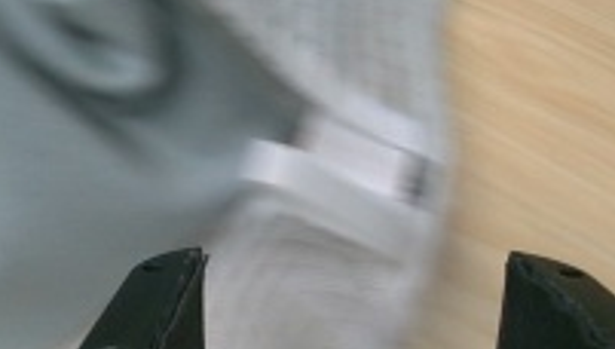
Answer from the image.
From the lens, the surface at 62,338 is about 16 centimeters away.
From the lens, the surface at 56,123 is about 17 centimeters away.
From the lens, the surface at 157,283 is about 9 centimeters away.
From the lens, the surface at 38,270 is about 16 centimeters away.
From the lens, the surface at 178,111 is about 18 centimeters away.
